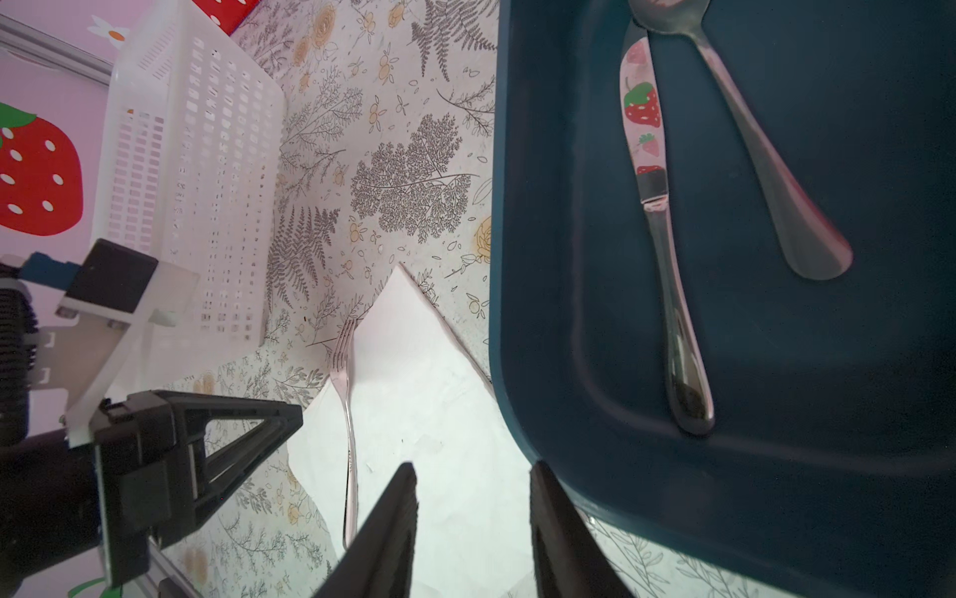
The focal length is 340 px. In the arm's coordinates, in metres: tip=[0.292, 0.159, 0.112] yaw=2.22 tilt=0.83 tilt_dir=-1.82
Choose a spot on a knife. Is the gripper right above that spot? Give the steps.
Knife: pixel (667, 269)
Going straight down, the gripper lands at: (520, 452)
Error right in the image ≈ 0.048 m
Error up in the image ≈ 0.068 m
Image right, in the arm's axes = (cos(yaw), sin(yaw)) = (cos(2.22), sin(2.22)) = (-0.605, 0.797)
Image up, in the arm's axes = (-sin(yaw), cos(yaw)) = (-0.797, -0.605)
Move = error right · image right + error up · image up = 0.048 · (-0.605, 0.797) + 0.068 · (-0.797, -0.605) = (-0.083, -0.003) m
Goal = tip + move = (0.292, 0.159) + (-0.083, -0.003) = (0.209, 0.156) m
Distance to move = √((-0.083)² + (-0.003)²) = 0.083 m
Lined up (within 0.02 m)? 0.083 ≥ 0.02, so no
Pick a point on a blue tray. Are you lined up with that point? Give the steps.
Blue tray: pixel (828, 466)
Going straight down, the gripper lands at: (520, 452)
Error right in the image ≈ 0.092 m
Error up in the image ≈ -0.005 m
Image right, in the arm's axes = (cos(yaw), sin(yaw)) = (cos(2.22), sin(2.22)) = (-0.605, 0.797)
Image up, in the arm's axes = (-sin(yaw), cos(yaw)) = (-0.797, -0.605)
Move = error right · image right + error up · image up = 0.092 · (-0.605, 0.797) + (-0.005) · (-0.797, -0.605) = (-0.052, 0.076) m
Goal = tip + move = (0.292, 0.159) + (-0.052, 0.076) = (0.240, 0.235) m
Distance to move = √((-0.052)² + 0.076²) = 0.092 m
Lined up (within 0.02 m)? 0.092 ≥ 0.02, so no
